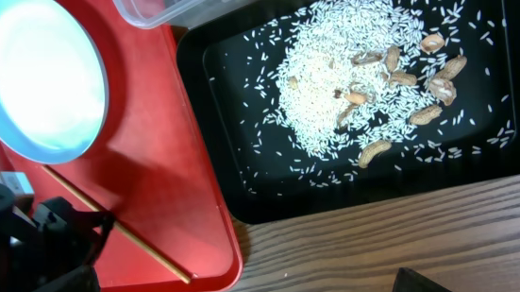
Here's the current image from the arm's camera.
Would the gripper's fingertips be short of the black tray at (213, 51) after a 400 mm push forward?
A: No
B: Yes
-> A
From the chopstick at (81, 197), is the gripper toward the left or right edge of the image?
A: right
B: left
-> A
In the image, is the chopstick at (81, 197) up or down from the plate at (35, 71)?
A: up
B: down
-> B
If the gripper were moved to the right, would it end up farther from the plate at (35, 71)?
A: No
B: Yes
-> B
